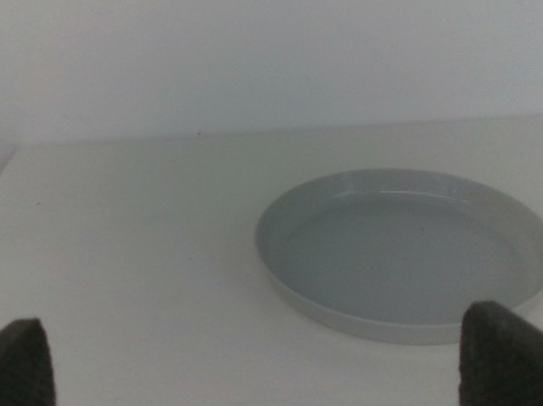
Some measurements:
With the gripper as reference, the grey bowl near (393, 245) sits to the right.
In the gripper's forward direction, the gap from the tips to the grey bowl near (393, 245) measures 0.305 m.
